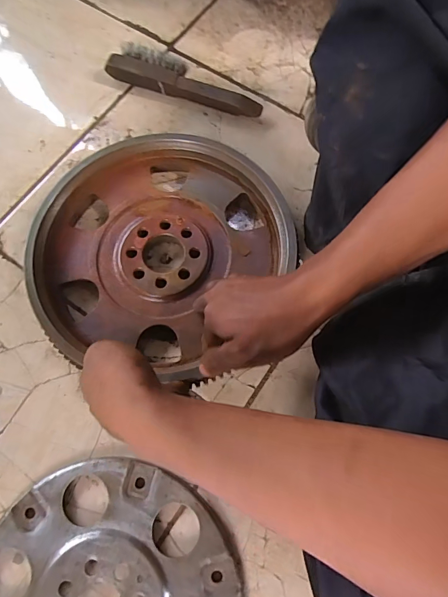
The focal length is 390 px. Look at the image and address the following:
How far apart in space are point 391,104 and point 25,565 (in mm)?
565

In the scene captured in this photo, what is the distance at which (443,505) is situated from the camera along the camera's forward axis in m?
0.182

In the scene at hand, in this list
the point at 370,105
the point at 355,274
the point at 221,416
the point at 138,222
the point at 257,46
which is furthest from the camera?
the point at 257,46

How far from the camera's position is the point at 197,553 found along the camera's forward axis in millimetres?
391

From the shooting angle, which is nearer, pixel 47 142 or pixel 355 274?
pixel 355 274

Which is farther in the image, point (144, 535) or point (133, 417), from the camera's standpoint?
point (144, 535)

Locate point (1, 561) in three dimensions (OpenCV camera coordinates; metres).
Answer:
(-0.220, 0.261, 0.386)

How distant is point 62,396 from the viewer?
447 mm

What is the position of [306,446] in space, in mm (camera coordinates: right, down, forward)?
(45, 80, 211)

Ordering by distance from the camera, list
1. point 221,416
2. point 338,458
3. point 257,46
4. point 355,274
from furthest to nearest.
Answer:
point 257,46 > point 355,274 > point 221,416 > point 338,458

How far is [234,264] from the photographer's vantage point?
0.472 meters

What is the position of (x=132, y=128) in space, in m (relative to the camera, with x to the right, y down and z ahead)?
(-0.131, -0.244, 0.558)

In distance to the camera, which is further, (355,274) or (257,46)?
(257,46)

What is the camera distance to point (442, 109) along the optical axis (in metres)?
0.343

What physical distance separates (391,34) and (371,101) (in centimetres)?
5.3

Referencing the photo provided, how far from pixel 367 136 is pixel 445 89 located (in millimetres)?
71

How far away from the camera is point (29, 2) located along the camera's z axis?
0.631 m

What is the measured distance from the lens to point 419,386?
0.913 ft

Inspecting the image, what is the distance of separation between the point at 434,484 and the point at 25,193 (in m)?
0.555

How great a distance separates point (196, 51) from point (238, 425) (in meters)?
0.594

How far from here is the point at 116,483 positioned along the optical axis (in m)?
0.412

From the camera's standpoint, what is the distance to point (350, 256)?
29.4 centimetres

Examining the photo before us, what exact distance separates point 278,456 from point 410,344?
0.172m
